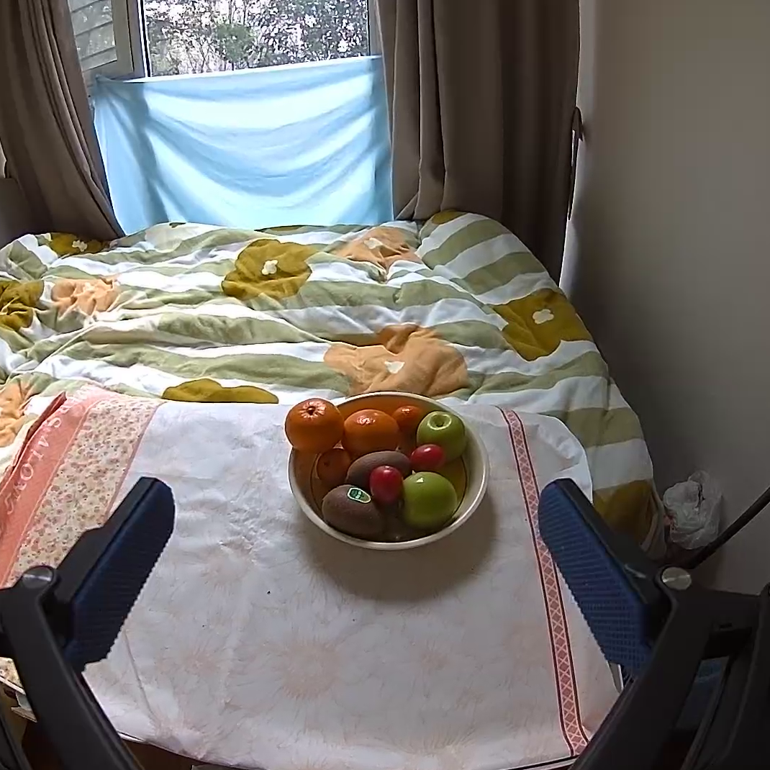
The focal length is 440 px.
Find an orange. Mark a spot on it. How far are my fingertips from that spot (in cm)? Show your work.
Where the fingertips would meet: pixel (356, 480), depth ≈ 12.9 cm
Orange: pixel (314, 424), depth ≈ 41.9 cm
Forward = object depth - fingertip depth = 41.9 - 12.9 = 29.0 cm
Right of the fingertips ≈ -3.8 cm
Down from the fingertips ≈ 2.6 cm
Distance = √(forward² + right² + down²) = √(29.0² + (-3.8)² + 2.6²) = 29.4 cm
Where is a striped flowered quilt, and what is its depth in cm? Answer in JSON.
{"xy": [442, 306], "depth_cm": 96.1}
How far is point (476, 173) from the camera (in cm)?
121.9
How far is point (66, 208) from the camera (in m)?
1.403
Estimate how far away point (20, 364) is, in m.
0.932
